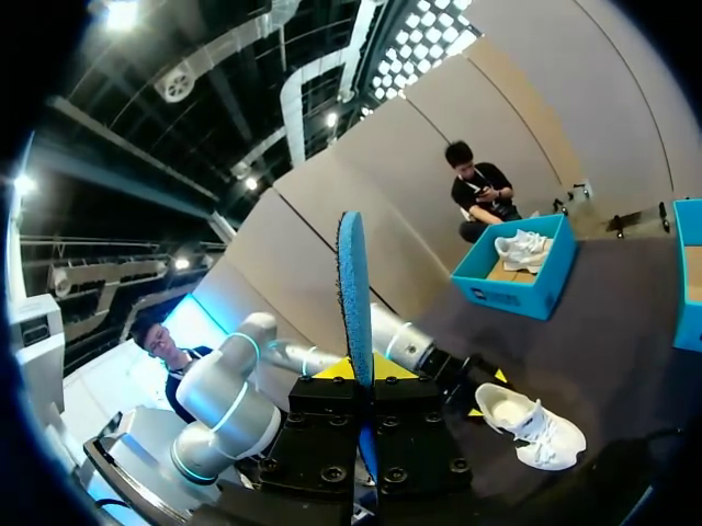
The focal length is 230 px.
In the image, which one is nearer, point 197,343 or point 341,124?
point 197,343

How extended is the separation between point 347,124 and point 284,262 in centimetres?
524.1

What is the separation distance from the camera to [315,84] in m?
4.075

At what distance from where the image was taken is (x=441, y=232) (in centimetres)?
199.4

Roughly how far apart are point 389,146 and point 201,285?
209.0cm

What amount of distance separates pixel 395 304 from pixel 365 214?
30.01 inches

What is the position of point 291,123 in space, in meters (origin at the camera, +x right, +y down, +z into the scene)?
(-1.823, -3.530, 4.557)

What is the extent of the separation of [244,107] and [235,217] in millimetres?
3119

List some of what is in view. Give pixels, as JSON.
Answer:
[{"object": "edge-on insole", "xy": [353, 296]}]

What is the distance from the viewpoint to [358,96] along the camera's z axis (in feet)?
15.904

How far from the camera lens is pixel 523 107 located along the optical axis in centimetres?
139.5

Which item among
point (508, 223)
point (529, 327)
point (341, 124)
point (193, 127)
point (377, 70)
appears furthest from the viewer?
point (341, 124)

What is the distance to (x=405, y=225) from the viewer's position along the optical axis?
6.437 feet

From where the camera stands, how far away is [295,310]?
1898 mm

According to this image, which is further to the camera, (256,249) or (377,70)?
(377,70)

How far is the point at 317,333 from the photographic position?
1.977 m

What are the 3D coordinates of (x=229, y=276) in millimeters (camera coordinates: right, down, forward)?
(-1212, 65, 1790)

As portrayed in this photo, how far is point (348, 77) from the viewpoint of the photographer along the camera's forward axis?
14.042ft
